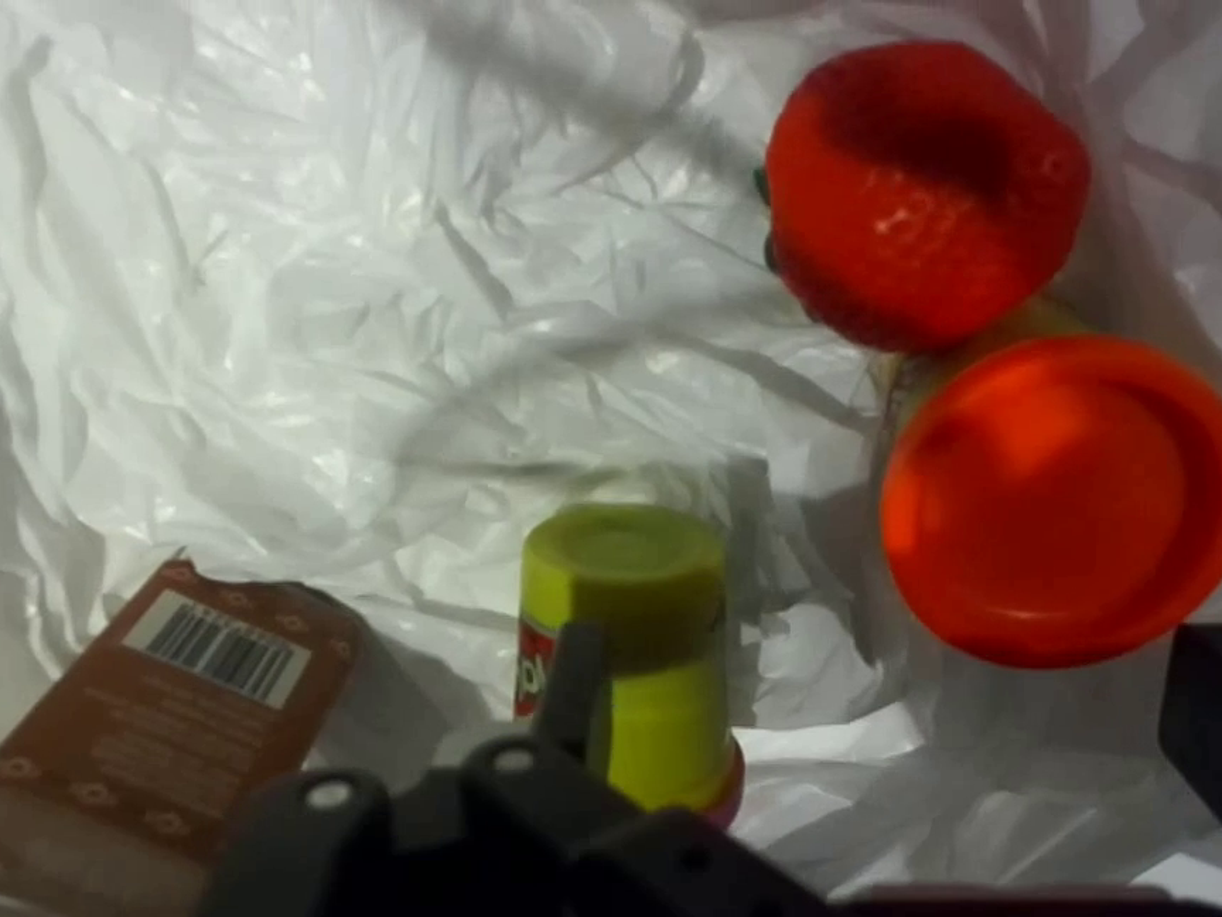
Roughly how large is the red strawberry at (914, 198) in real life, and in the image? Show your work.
True size ≈ 4.4 cm
Opposite edges: (795, 91), (1025, 298)
Size in the image = √((1025 − 795)² + (298 − 91)²) = 309 px
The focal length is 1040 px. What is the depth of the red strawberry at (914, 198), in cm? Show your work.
Depth = focal length × true size ÷ size in the image = 1040 × 4.4 ÷ 309 = 14.8 cm
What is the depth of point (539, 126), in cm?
16.7
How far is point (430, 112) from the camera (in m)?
0.17
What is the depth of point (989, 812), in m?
0.24
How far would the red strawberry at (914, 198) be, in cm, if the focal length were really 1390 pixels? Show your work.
Depth = focal length × true size ÷ size in the image = 1390 × 4.4 ÷ 309 = 19.8 cm
